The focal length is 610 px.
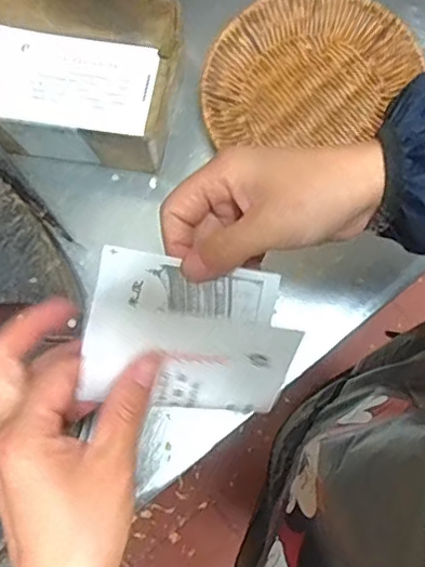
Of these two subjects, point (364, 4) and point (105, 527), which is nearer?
point (105, 527)

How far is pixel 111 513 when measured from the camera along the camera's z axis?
0.836ft

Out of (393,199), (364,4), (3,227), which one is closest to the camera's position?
(393,199)

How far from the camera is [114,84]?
2.072ft

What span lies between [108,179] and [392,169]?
1.284 feet

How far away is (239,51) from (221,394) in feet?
1.423

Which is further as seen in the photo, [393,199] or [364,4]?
[364,4]

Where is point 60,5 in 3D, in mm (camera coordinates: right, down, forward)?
(-145, -265, 616)

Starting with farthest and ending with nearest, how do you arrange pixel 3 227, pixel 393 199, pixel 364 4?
pixel 364 4
pixel 3 227
pixel 393 199

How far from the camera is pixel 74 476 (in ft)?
0.824

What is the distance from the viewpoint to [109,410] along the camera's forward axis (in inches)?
10.41

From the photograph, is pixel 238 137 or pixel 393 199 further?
pixel 238 137

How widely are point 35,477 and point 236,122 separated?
44.9 cm

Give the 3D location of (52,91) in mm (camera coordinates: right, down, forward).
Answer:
(-160, -191, 639)

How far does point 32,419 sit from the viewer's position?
0.827ft

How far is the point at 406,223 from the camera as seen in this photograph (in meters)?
0.317

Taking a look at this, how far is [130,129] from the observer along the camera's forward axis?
62.0cm

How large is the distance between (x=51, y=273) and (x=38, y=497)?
0.323m

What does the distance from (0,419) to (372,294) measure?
0.409 metres

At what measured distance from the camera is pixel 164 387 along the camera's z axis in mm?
291

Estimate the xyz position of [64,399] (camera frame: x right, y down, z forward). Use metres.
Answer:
(-0.064, 0.051, 0.264)

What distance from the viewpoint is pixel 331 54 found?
630mm

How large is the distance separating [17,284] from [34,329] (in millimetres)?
266
